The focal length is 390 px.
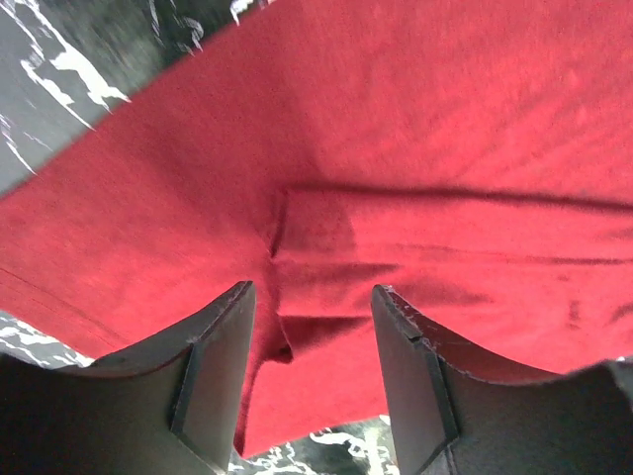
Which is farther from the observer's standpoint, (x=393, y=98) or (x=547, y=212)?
(x=547, y=212)

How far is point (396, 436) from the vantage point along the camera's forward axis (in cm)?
10.6

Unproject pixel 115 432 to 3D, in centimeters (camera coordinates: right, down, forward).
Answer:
(-2.9, 2.8, 5.5)

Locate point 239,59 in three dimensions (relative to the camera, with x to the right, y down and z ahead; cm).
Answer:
(-2.6, -5.9, 12.5)

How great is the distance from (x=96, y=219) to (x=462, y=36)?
152 millimetres

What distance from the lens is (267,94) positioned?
0.13 meters

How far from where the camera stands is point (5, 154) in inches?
5.27

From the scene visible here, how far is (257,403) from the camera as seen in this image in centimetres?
25.0

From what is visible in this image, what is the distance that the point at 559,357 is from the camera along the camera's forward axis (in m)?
0.27

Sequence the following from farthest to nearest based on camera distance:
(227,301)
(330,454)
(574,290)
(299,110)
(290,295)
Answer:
(330,454)
(574,290)
(290,295)
(299,110)
(227,301)

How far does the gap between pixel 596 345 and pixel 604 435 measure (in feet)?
0.96

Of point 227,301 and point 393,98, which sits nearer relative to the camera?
point 227,301

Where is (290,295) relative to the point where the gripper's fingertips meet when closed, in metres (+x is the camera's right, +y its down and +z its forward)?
(-0.011, 0.005, 0.025)

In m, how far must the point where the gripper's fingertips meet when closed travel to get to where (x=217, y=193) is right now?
0.05

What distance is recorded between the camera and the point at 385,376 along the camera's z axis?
12.4 centimetres

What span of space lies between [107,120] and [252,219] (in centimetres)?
6.4

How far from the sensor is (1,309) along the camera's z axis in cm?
17.3

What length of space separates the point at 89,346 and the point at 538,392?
0.21 metres

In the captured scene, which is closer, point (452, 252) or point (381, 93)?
point (381, 93)

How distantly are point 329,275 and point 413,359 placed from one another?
9.1 centimetres

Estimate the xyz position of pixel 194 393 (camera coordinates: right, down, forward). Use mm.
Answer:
(-25, 31, 79)

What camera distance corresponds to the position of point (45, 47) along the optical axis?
11.7cm

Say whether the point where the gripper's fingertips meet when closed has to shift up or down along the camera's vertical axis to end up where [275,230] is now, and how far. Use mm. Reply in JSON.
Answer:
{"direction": "up", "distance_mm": 24}

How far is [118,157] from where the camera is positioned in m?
0.14

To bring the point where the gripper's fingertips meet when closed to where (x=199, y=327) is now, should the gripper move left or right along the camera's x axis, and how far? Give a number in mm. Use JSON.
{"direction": "left", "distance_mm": 27}

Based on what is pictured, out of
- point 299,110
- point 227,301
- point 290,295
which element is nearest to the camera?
point 227,301

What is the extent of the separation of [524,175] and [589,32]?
2.25 inches
